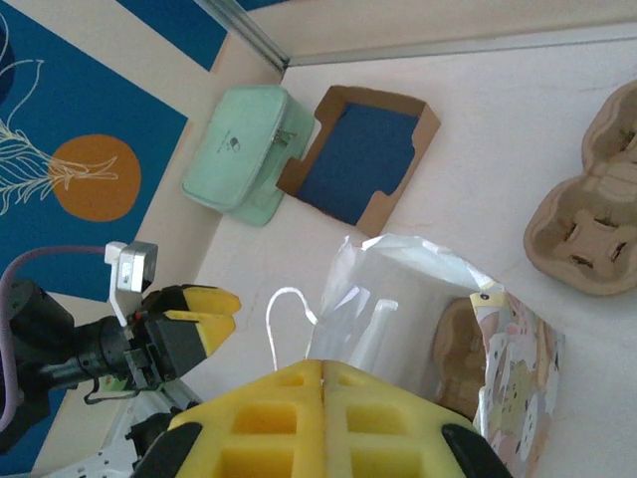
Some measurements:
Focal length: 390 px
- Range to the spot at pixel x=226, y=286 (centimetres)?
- About 77.9 centimetres.
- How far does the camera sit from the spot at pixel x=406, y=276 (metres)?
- About 0.361 metres.
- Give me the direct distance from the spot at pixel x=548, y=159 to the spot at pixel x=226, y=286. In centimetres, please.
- About 58.6 centimetres.
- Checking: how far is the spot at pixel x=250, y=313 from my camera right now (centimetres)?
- About 71.3 centimetres.
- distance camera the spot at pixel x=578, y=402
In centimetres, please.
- About 39.1 centimetres.
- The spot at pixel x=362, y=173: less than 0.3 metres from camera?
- No.
